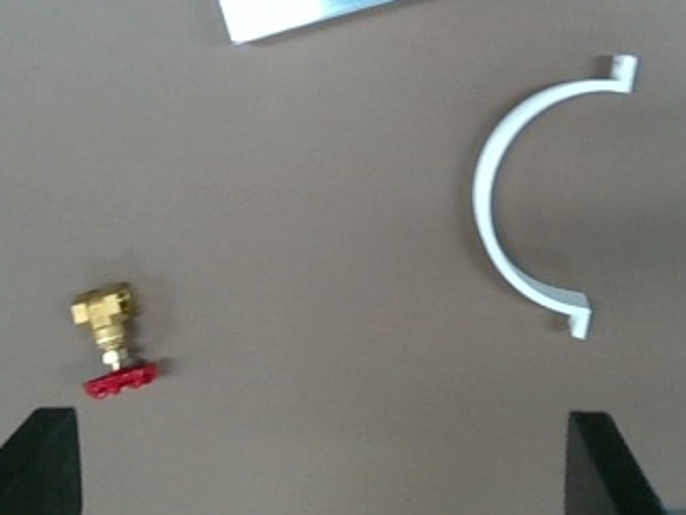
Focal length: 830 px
### Which way, and how far, should the hand shift sideways to be centered on the white curved clip @ 560,300? I need it in cm.
The left/right gap between the gripper fingers and the white curved clip @ 560,300 measures 14.0 cm to the right.

### What distance along the pointing axis separates the jaws from the white curved clip @ 560,300? I need it in cm.
Depth-wise, along the approach, the white curved clip @ 560,300 lies in front of the fingers by 40.9 cm.

